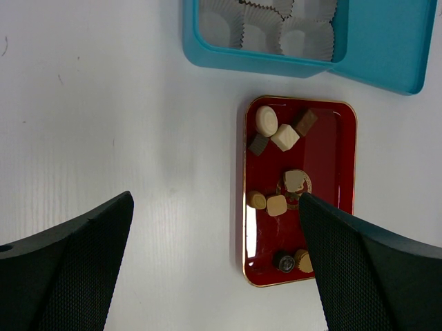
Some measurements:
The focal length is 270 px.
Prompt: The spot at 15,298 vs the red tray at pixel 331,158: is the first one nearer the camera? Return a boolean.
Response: True

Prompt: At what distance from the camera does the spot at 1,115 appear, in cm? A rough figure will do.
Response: ~26 cm.

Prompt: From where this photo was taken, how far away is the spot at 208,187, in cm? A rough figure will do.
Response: ~33 cm.

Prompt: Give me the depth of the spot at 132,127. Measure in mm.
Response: ~299 mm.

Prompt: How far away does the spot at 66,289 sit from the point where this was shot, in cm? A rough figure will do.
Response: ~8 cm.

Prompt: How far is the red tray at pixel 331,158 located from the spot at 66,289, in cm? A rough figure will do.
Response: ~36 cm.

